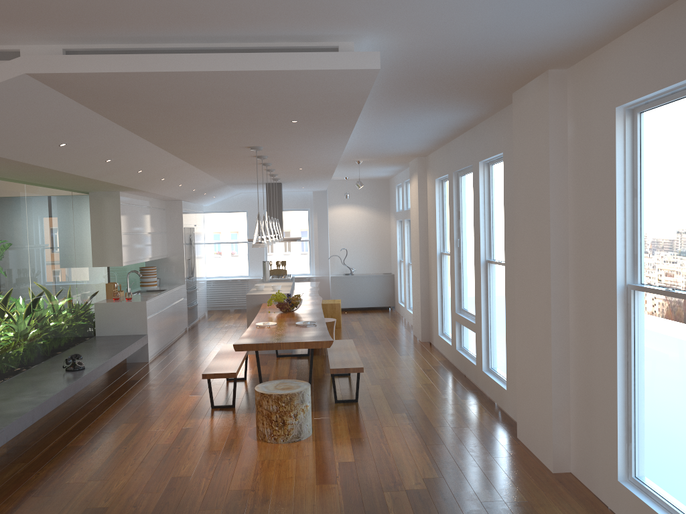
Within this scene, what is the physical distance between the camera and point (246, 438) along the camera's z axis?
487cm

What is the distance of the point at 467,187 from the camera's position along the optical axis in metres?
6.73

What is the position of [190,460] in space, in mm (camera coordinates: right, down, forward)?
(-1140, 1520, 4443)

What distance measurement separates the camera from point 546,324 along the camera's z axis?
13.3 feet

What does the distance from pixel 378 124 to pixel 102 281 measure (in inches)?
183

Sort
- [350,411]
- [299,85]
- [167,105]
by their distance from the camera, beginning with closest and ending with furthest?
[299,85]
[167,105]
[350,411]

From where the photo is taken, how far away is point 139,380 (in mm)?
6909

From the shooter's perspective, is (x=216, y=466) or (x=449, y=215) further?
(x=449, y=215)

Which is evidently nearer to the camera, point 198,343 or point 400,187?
point 198,343

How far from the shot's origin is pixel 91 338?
7687 mm

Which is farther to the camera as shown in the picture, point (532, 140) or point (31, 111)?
point (532, 140)

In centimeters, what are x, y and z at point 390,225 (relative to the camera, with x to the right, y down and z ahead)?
(101, -67, 1251)

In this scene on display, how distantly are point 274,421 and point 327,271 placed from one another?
8328 millimetres

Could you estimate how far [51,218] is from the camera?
6.63 meters

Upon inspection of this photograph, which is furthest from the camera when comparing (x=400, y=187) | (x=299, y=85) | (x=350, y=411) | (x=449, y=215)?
(x=400, y=187)

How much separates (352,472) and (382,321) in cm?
664

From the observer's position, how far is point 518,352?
463 cm

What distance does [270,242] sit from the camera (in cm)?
661

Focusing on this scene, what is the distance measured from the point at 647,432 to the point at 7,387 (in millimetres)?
5082

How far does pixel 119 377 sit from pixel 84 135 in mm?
3643

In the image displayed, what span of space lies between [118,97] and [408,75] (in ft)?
6.06

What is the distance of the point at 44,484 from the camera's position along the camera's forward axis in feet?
13.4

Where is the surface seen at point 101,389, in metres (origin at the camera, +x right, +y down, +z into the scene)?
(-2.66, 1.46, 6.53)
